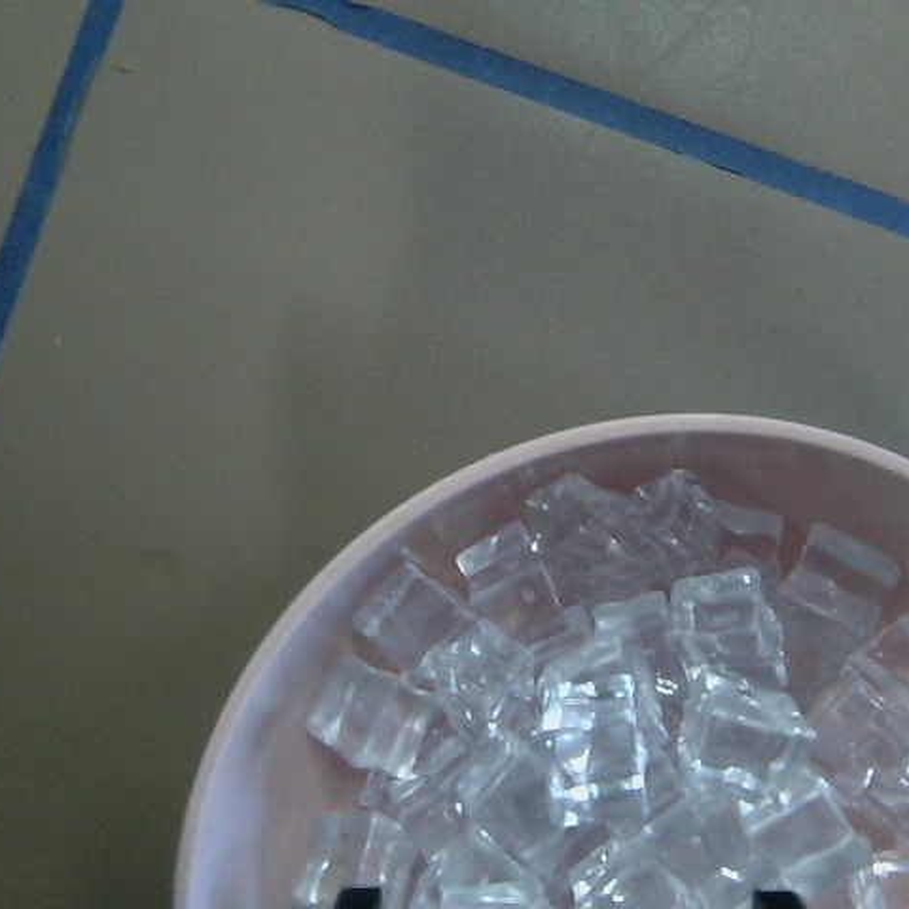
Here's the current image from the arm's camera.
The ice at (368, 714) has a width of three centimetres.
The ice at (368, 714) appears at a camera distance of twenty-two centimetres.
